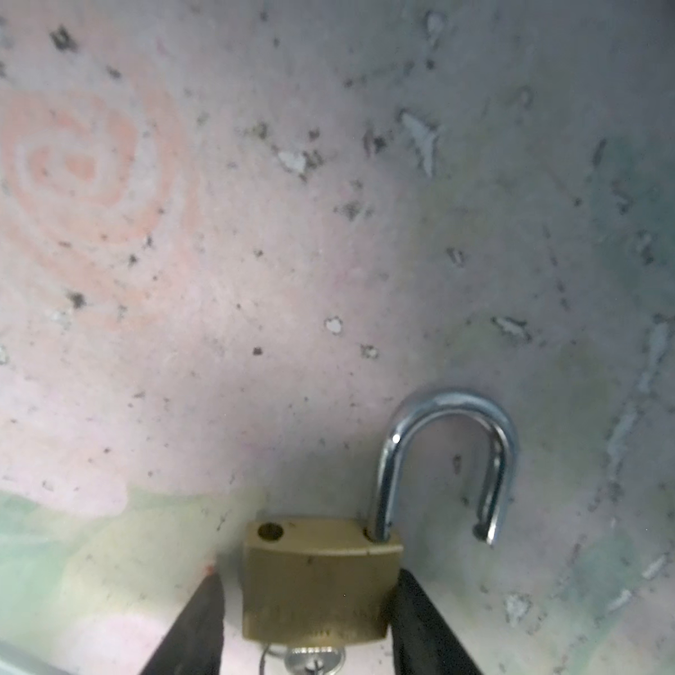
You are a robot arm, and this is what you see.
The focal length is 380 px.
The planar move that aligns the end effector with the brass padlock at (x=320, y=566) is 0.4 centimeters to the right and 1.5 centimeters up.
